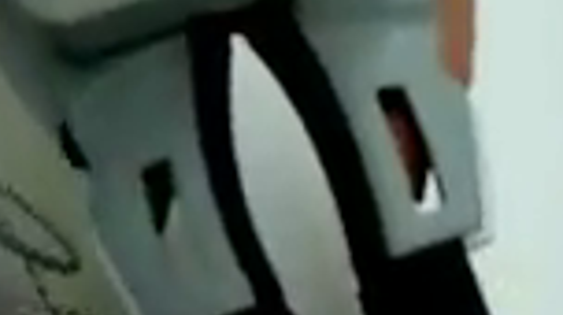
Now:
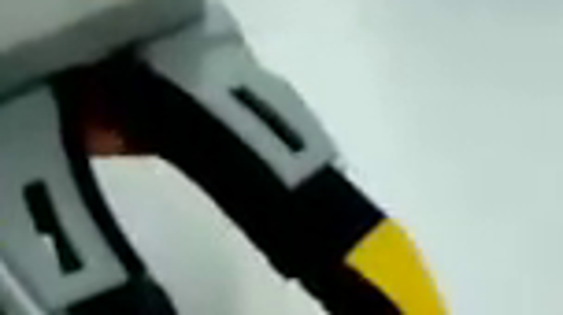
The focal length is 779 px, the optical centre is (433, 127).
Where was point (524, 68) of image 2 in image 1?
out of view
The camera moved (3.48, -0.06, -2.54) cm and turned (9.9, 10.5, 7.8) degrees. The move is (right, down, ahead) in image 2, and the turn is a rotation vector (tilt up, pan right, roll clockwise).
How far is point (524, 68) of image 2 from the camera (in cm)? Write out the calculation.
Match in image 1: out of view, so can't triangulate
Depth by eye ~ 47.2 cm
